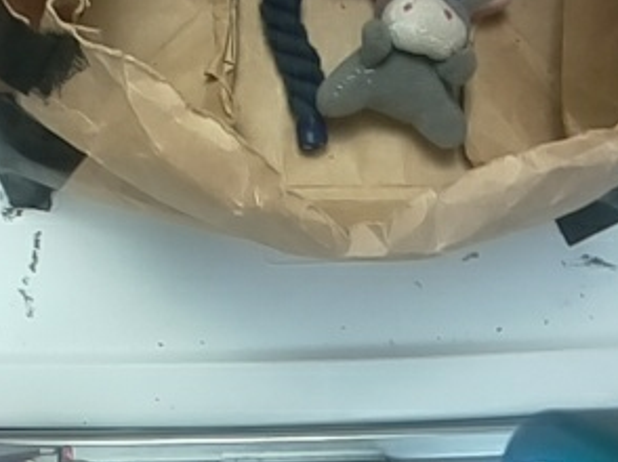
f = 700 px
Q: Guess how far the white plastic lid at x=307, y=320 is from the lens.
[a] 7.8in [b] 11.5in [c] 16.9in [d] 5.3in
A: [b]
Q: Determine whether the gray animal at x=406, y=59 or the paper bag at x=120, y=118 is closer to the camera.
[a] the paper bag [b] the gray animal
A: [a]
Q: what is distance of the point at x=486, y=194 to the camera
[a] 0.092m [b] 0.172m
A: [b]
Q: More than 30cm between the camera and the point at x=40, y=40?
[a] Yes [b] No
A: [b]
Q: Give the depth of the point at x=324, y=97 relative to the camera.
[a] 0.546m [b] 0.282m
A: [b]
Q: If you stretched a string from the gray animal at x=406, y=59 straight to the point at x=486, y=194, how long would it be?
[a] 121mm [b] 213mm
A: [a]
